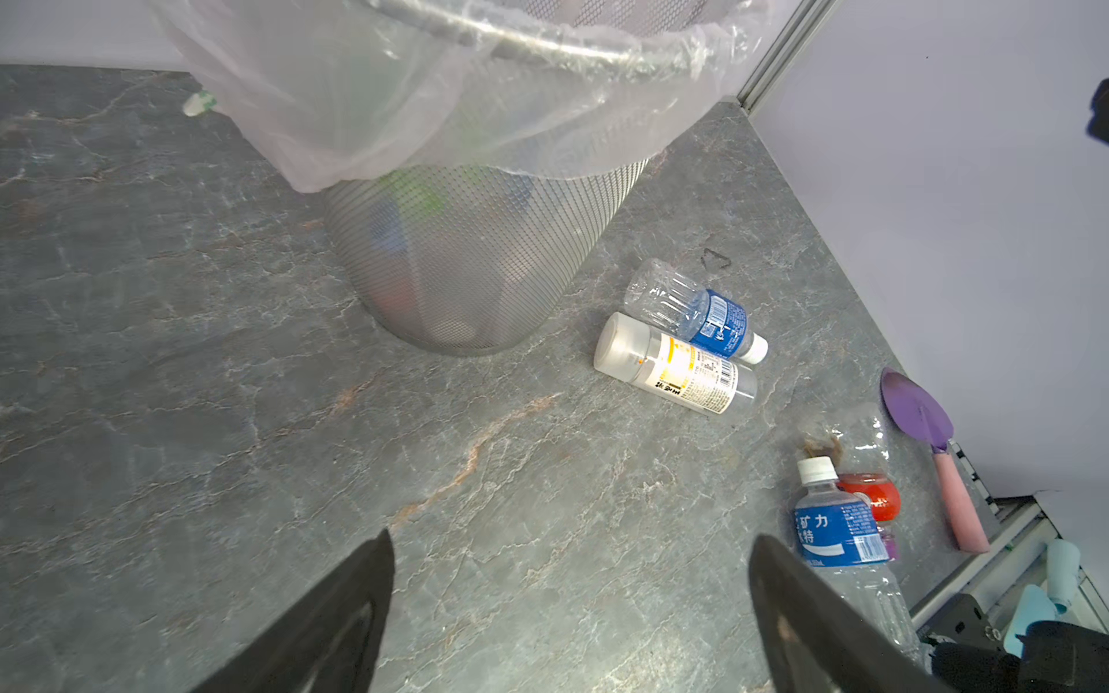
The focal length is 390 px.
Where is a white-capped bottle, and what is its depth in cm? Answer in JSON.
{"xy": [644, 357], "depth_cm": 36.1}
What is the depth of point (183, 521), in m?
0.26
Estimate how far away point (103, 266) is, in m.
0.31
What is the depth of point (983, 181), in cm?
50.9
